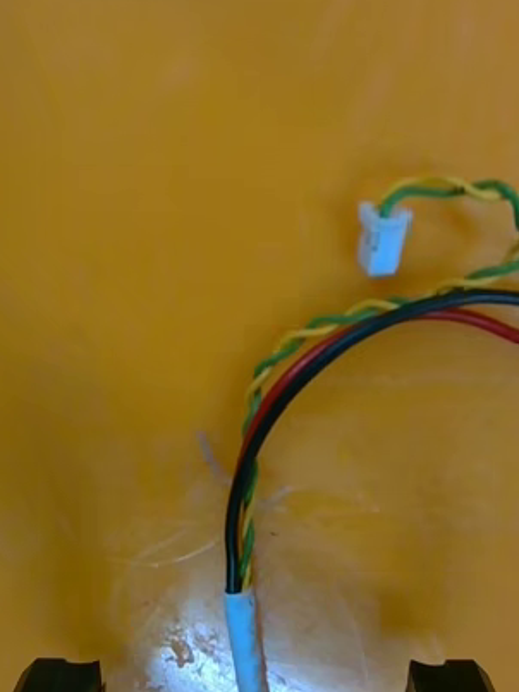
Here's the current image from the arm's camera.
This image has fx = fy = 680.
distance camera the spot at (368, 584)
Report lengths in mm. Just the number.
107

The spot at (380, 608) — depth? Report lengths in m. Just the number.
0.108

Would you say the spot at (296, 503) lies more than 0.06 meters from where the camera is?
yes

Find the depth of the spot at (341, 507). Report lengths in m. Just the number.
0.102

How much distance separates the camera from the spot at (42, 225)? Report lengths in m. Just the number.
0.088

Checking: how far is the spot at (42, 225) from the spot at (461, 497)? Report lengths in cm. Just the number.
7.1

